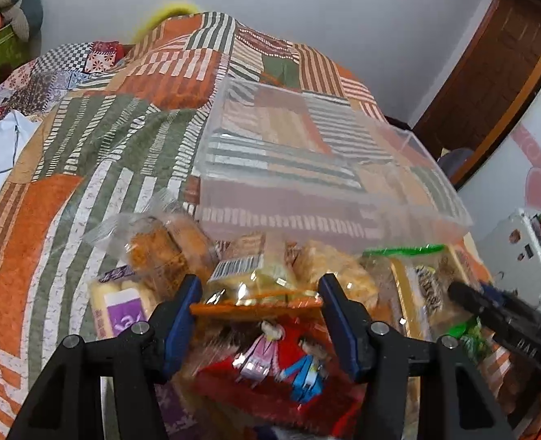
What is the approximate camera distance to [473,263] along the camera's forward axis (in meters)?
0.286

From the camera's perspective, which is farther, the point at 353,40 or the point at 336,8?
the point at 353,40

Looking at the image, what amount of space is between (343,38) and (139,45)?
4.489ft

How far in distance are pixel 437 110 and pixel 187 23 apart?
83.94 inches

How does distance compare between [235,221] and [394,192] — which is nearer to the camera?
[235,221]

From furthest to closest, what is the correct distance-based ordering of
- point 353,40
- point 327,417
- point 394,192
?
point 353,40 → point 394,192 → point 327,417

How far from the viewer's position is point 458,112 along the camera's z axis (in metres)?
1.489

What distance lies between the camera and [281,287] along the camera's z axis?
0.103 m

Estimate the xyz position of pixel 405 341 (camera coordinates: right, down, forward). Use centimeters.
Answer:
(4.3, 3.8, 6.3)

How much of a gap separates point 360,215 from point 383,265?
0.040 meters

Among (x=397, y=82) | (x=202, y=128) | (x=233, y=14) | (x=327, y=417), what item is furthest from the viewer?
(x=397, y=82)

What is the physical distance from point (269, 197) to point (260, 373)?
104 mm

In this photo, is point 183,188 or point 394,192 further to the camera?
point 394,192

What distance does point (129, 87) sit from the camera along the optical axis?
333 millimetres

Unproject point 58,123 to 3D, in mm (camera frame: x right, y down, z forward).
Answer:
(-264, -120, 210)

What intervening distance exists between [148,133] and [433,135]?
7.617 ft

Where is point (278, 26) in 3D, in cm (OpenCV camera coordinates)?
(6.1, -115.9, 117.4)

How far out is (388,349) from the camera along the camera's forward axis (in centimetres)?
6.1

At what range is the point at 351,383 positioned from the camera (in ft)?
0.291

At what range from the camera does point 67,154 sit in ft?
0.628

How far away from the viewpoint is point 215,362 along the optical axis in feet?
0.280

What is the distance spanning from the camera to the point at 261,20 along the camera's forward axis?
1.119 metres

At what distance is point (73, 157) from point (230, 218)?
6.98 inches
